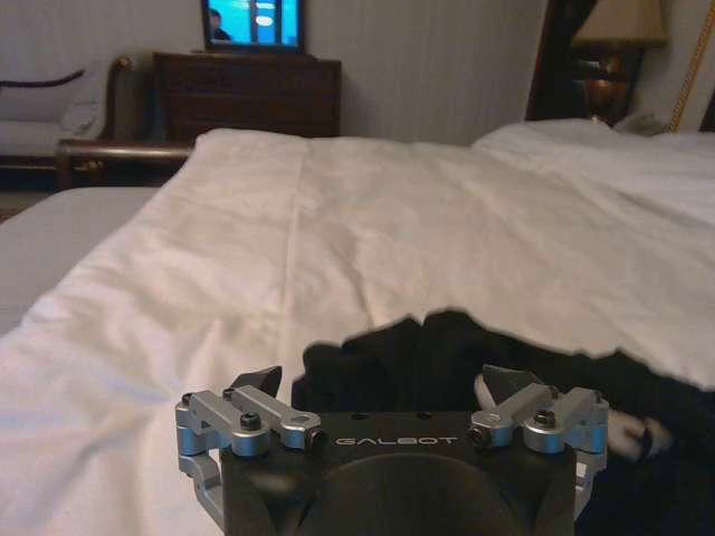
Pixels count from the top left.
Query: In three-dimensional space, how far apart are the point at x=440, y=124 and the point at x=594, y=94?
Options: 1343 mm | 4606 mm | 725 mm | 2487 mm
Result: 1343 mm
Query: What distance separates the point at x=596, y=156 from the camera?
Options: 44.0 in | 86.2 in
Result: 44.0 in
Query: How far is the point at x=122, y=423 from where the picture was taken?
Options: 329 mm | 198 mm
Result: 329 mm
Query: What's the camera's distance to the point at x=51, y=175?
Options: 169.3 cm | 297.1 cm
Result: 297.1 cm
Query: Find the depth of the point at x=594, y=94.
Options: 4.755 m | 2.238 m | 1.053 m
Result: 2.238 m
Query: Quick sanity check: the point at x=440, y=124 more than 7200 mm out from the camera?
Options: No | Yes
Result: No
